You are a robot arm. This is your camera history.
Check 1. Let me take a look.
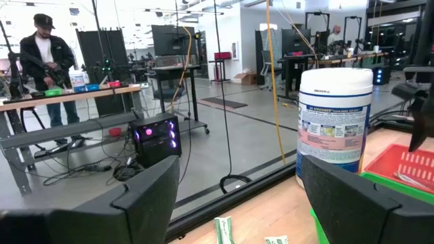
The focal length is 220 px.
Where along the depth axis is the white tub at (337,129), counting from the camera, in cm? 32 centimeters
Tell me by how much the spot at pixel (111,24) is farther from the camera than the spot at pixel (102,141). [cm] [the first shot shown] 150 centimeters
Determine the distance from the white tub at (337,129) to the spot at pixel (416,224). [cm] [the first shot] 29 centimeters
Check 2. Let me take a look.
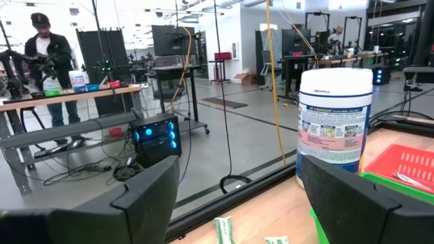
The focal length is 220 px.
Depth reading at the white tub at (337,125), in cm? 32 centimeters
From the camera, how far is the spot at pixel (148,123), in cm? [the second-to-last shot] 188 centimeters
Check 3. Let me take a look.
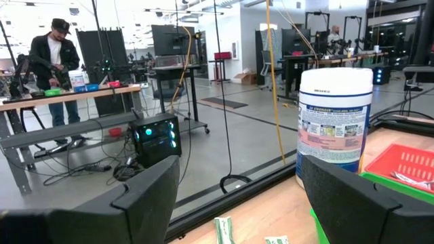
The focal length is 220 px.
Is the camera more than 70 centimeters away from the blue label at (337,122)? No
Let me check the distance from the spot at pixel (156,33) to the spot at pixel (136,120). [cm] 82 centimeters
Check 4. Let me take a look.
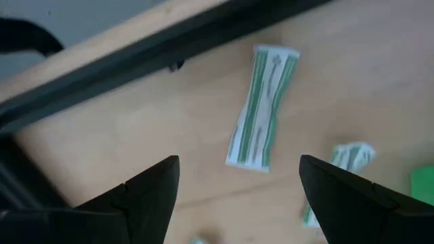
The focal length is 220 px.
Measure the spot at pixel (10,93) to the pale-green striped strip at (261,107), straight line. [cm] 18 centimeters
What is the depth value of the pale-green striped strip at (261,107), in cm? 15 centimeters
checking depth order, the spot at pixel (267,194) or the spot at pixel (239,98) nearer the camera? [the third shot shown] The spot at pixel (267,194)
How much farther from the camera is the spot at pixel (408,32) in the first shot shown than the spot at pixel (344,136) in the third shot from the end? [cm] 377 centimeters
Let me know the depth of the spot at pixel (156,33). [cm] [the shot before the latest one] 201 centimeters
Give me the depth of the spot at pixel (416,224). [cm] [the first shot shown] 5 centimeters
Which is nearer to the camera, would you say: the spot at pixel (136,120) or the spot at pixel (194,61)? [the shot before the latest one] The spot at pixel (136,120)
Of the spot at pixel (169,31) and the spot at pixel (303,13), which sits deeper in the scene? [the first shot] The spot at pixel (303,13)
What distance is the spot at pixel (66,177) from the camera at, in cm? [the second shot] 197 centimeters
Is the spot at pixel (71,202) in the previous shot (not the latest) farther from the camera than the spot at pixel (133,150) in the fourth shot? Yes
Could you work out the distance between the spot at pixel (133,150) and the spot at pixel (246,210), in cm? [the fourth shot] 11 centimeters
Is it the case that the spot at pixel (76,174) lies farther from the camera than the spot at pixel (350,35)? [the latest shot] Yes
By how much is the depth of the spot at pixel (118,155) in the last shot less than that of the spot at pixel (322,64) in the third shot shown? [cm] 326 centimeters
